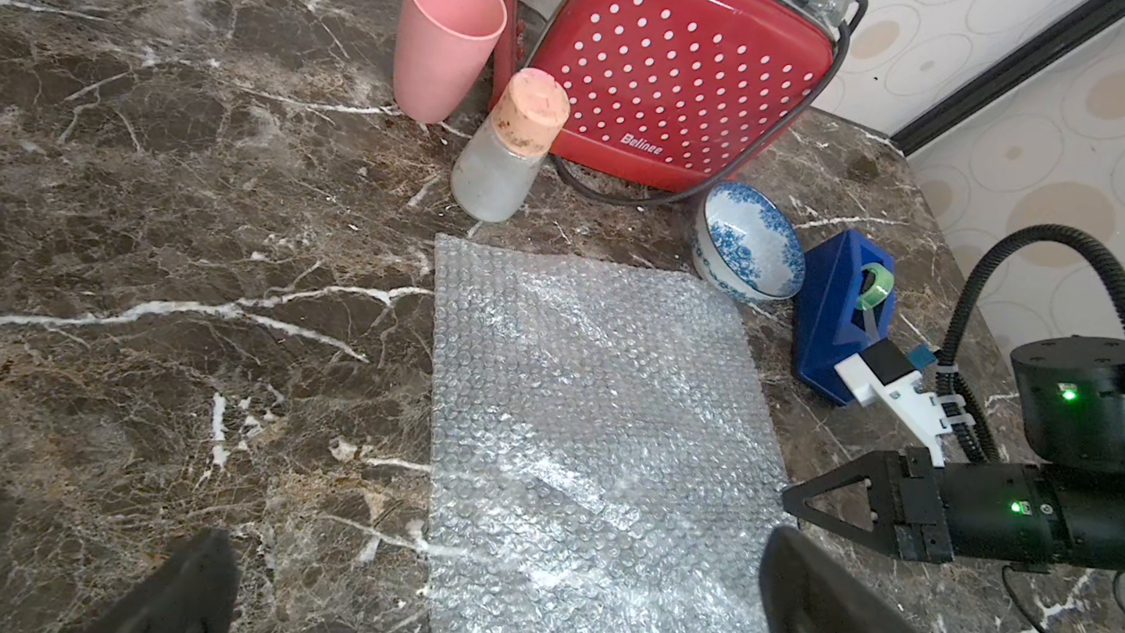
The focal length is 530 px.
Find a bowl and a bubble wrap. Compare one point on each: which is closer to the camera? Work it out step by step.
Bowl: pixel (744, 252), depth ~ 53.1 cm
Bubble wrap: pixel (608, 464), depth ~ 38.6 cm
Compare the depths: 38.6 < 53.1
Answer: bubble wrap
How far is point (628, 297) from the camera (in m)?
0.467
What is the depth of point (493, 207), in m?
0.425
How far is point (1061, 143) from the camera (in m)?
0.698
